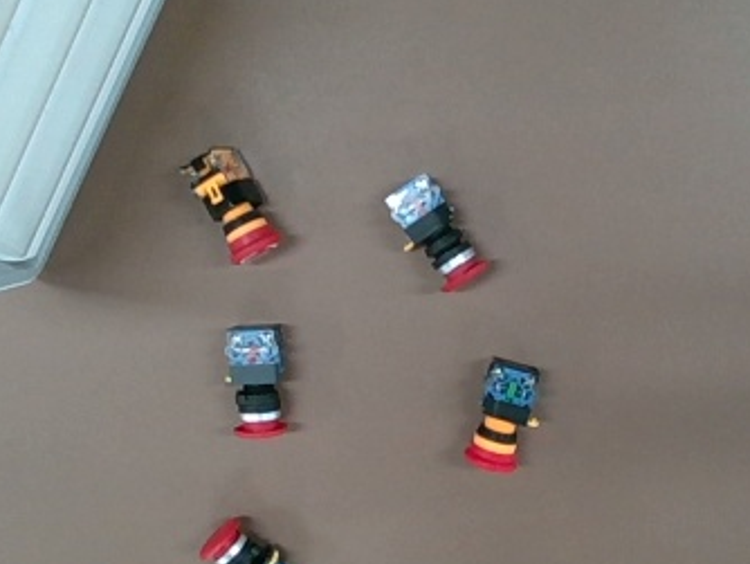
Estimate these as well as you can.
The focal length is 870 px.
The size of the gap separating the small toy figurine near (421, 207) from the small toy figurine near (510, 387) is 5.3 centimetres.
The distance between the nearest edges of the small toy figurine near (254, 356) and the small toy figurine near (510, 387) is 12.9 centimetres.
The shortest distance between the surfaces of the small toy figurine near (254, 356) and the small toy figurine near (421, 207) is 10.5 centimetres.
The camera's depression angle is 81 deg.
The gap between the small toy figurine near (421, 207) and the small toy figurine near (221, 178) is 7.5 centimetres.
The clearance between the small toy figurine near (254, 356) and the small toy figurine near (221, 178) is 4.4 centimetres.
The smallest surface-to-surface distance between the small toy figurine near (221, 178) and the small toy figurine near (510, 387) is 16.7 centimetres.
